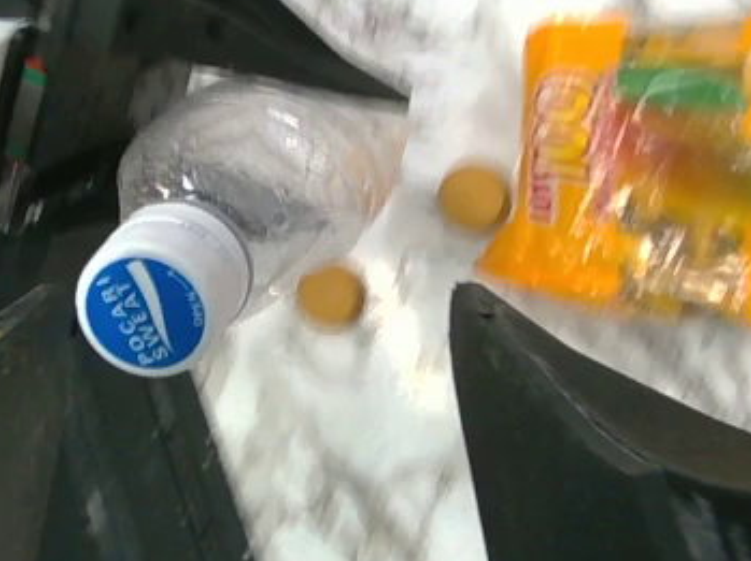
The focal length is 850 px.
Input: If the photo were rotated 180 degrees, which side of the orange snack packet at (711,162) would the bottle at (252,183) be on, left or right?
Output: right
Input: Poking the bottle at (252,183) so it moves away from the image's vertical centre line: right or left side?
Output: right
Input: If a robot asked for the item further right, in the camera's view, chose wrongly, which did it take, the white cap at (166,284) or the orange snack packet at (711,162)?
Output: the white cap
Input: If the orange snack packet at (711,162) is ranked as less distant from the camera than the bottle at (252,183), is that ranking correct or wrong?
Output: wrong
